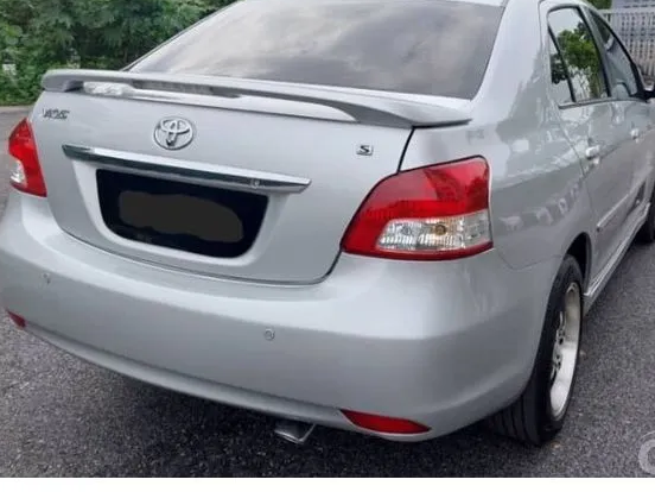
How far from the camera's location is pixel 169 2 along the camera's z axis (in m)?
13.5

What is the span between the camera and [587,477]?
2443 millimetres

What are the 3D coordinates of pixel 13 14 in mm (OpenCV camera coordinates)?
(-6129, -4518, 14965)

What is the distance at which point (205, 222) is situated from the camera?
2125mm

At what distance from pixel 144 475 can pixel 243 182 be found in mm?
1068

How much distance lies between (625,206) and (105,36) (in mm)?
11326

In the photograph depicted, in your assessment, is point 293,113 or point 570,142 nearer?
point 293,113

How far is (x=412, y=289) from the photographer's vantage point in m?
1.91

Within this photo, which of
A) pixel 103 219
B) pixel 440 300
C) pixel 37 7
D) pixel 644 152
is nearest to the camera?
pixel 440 300

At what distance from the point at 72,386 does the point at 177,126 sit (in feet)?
4.51

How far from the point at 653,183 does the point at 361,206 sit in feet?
10.7

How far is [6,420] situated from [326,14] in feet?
6.09

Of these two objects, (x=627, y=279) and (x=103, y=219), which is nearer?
(x=103, y=219)

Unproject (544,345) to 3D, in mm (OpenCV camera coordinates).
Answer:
(669, 305, 2348)

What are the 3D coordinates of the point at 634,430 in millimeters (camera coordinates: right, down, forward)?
(1082, 650, 2688)

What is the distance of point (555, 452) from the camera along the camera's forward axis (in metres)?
2.57

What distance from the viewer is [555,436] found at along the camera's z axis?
8.68 ft

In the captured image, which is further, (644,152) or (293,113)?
(644,152)

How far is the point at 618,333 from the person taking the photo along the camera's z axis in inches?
140

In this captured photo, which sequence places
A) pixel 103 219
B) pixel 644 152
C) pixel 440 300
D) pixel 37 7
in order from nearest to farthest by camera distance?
1. pixel 440 300
2. pixel 103 219
3. pixel 644 152
4. pixel 37 7

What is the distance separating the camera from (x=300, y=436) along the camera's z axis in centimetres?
212

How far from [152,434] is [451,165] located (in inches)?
57.8

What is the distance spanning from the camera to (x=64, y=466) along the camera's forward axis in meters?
2.54
